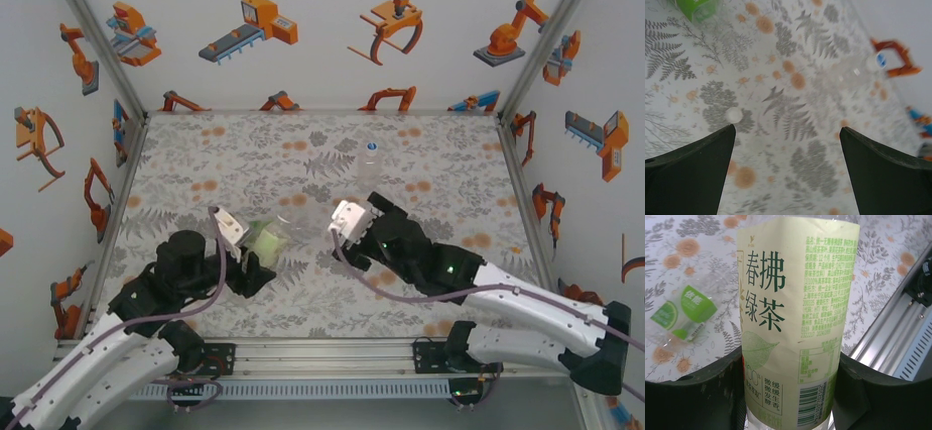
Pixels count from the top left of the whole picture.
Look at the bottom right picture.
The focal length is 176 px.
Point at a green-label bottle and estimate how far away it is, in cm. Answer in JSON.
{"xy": [689, 311], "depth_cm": 25.9}
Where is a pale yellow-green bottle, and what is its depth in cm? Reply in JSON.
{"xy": [797, 318], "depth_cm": 7.1}
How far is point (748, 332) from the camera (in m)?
0.084
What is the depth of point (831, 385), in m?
0.091
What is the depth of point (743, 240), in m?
0.074
